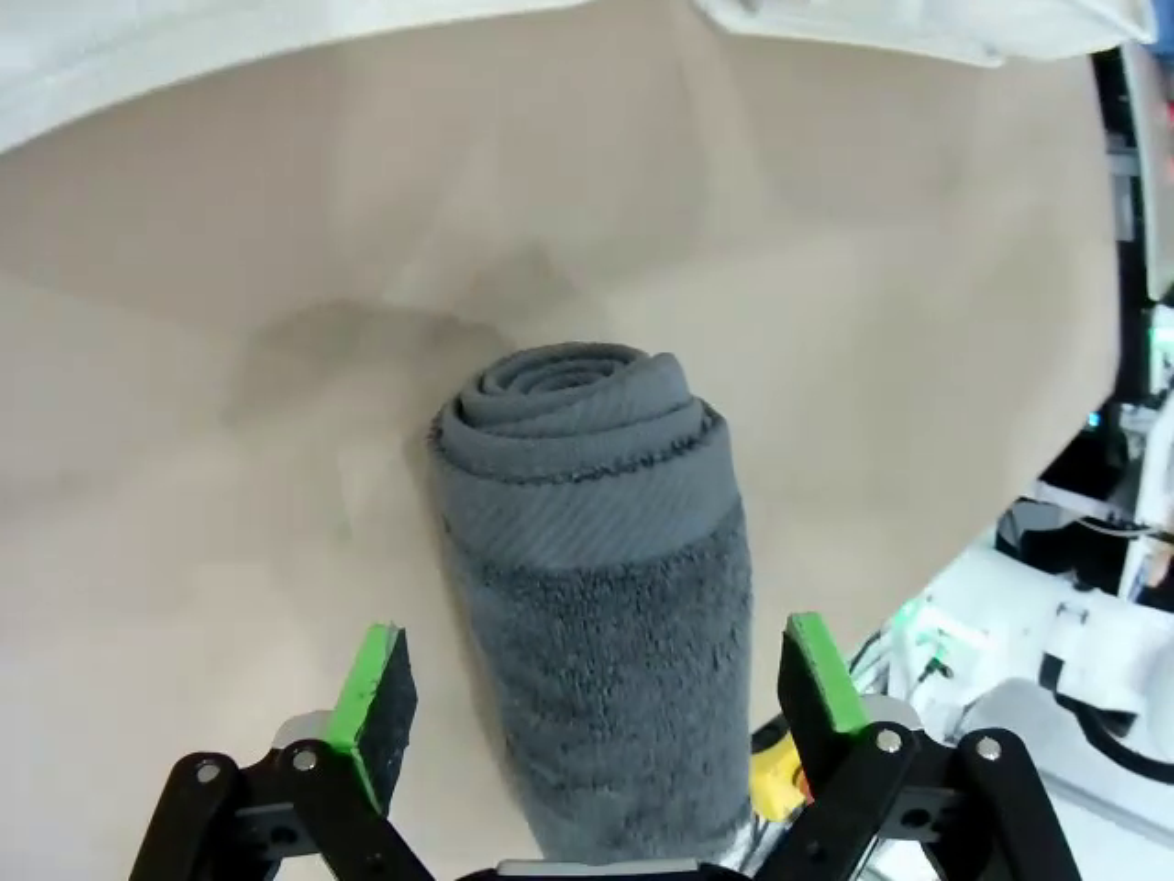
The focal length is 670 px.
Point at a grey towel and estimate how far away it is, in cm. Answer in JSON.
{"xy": [589, 490], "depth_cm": 14.0}
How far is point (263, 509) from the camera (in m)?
0.169
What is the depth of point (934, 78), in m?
0.292
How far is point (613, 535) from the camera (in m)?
0.143
